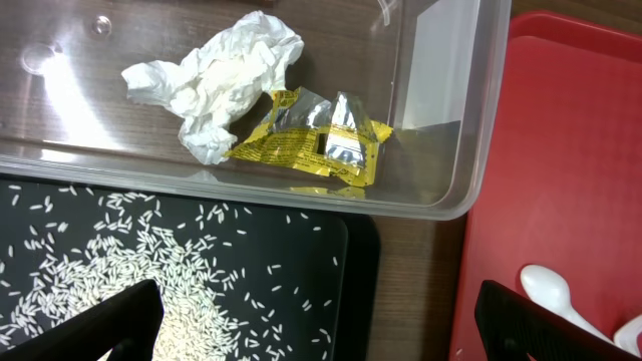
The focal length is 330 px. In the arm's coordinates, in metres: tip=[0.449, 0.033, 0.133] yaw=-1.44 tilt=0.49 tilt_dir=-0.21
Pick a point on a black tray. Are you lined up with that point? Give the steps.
Black tray: pixel (341, 262)
Where the gripper would land: (285, 230)
Offset right in the image: about 0.041 m
Offset up in the image: about -0.025 m
Image right, in the arm's axes = (cos(yaw), sin(yaw)) = (cos(-1.44), sin(-1.44)) = (0.130, -0.991)
Image up, in the arm's axes = (-sin(yaw), cos(yaw)) = (0.991, 0.130)
Move = offset right * image right + offset up * image up = 0.041 * (0.130, -0.991) + (-0.025) * (0.991, 0.130) = (-0.019, -0.044) m
Goal = tip + move = (0.449, 0.033) + (-0.019, -0.044) = (0.430, -0.011) m
Length of the move = sqrt((-0.019)^2 + (-0.044)^2) = 0.048 m
Lined up (within 0.02 m)? 0.048 >= 0.02, so no
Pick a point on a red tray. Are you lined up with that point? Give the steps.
Red tray: pixel (582, 150)
Where the gripper would land: (285, 230)
Offset right in the image: about 0.260 m
Offset up in the image: about 0.066 m
Image right, in the arm's axes = (cos(yaw), sin(yaw)) = (cos(-1.44), sin(-1.44)) = (0.130, -0.991)
Image up, in the arm's axes = (-sin(yaw), cos(yaw)) = (0.991, 0.130)
Move = offset right * image right + offset up * image up = 0.260 * (0.130, -0.991) + 0.066 * (0.991, 0.130) = (0.099, -0.249) m
Goal = tip + move = (0.449, 0.033) + (0.099, -0.249) = (0.548, -0.216) m
Length of the move = sqrt(0.099^2 + (-0.249)^2) = 0.268 m
Lined up (within 0.02 m)? 0.268 >= 0.02, so no
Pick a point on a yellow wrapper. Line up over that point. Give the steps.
Yellow wrapper: pixel (312, 140)
Where the gripper would land: (285, 230)
Offset right in the image: about 0.012 m
Offset up in the image: about 0.058 m
Image right, in the arm's axes = (cos(yaw), sin(yaw)) = (cos(-1.44), sin(-1.44)) = (0.130, -0.991)
Image up, in the arm's axes = (-sin(yaw), cos(yaw)) = (0.991, 0.130)
Move = offset right * image right + offset up * image up = 0.012 * (0.130, -0.991) + 0.058 * (0.991, 0.130) = (0.059, -0.004) m
Goal = tip + move = (0.449, 0.033) + (0.059, -0.004) = (0.508, 0.029) m
Length of the move = sqrt(0.059^2 + (-0.004)^2) = 0.059 m
Lined up before moving (within 0.02 m)? 0.059 >= 0.02, so no
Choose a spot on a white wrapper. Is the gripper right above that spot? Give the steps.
White wrapper: pixel (215, 81)
Where the gripper would land: (285, 230)
Offset right in the image: about -0.045 m
Offset up in the image: about 0.093 m
Image right, in the arm's axes = (cos(yaw), sin(yaw)) = (cos(-1.44), sin(-1.44)) = (0.130, -0.991)
Image up, in the arm's axes = (-sin(yaw), cos(yaw)) = (0.991, 0.130)
Move = offset right * image right + offset up * image up = -0.045 * (0.130, -0.991) + 0.093 * (0.991, 0.130) = (0.086, 0.057) m
Goal = tip + move = (0.449, 0.033) + (0.086, 0.057) = (0.535, 0.090) m
Length of the move = sqrt(0.086^2 + 0.057^2) = 0.103 m
Lined up (within 0.02 m)? 0.103 >= 0.02, so no
